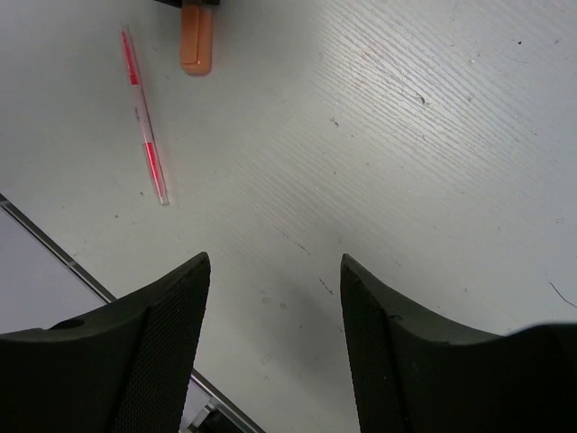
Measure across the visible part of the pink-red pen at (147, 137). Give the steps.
True size ≈ 15.1 cm
Endpoints: (122, 27), (163, 205)
Size in pixels = √((163 − 122)² + (205 − 27)²) = 183 px
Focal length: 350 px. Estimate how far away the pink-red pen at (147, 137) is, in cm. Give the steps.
Depth = focal length × true size ÷ size in pixels = 350 × 15.1 ÷ 183 = 28.9 cm
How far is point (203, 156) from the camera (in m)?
0.289
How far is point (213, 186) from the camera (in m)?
0.291
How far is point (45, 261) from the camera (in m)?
0.344
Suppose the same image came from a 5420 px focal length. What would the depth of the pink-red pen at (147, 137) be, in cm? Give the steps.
Depth = focal length × true size ÷ size in pixels = 5420 × 15.1 ÷ 183 = 447.2 cm
